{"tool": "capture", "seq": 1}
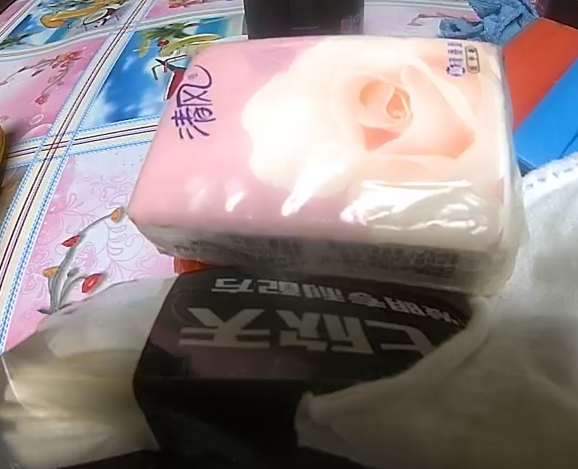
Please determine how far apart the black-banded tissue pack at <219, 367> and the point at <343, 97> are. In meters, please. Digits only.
0.057

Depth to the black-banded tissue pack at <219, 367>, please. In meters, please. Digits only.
0.055

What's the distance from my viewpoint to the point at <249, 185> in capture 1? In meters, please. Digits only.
0.080

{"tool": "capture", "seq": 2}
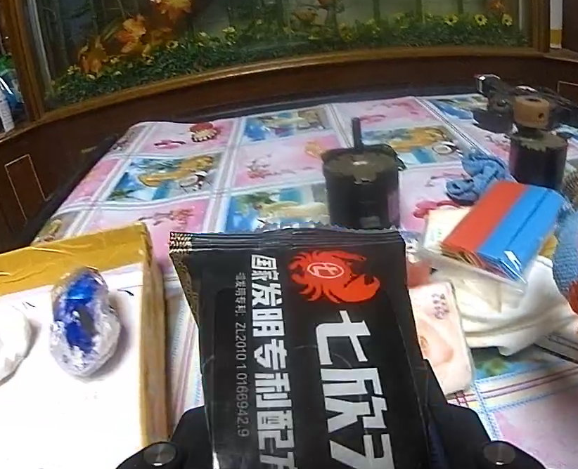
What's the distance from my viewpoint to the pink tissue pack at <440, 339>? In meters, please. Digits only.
0.191

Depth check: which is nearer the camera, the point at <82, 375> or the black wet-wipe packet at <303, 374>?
black wet-wipe packet at <303, 374>

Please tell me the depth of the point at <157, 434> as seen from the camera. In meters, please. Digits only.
0.175

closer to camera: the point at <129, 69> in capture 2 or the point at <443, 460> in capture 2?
point at <443, 460> in capture 2

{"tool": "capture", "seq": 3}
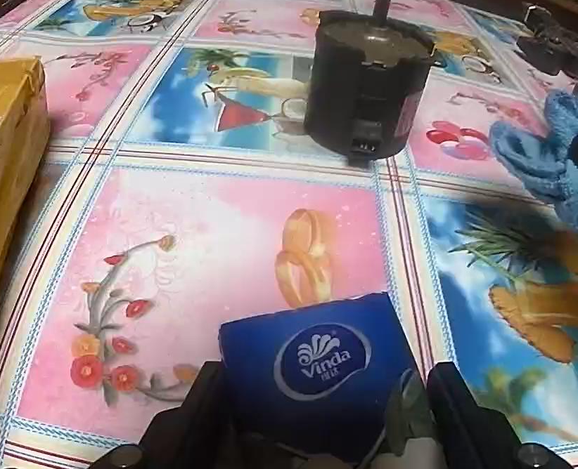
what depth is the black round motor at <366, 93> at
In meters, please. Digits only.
0.189

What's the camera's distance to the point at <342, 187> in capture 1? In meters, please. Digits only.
0.075

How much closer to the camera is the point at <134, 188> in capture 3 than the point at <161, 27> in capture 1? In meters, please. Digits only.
0.096

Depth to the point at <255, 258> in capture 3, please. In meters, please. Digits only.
0.167

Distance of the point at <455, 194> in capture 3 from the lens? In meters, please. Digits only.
0.208

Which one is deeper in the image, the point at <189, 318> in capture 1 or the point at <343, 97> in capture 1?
point at <343, 97> in capture 1

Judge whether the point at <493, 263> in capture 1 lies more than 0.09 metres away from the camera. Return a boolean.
False

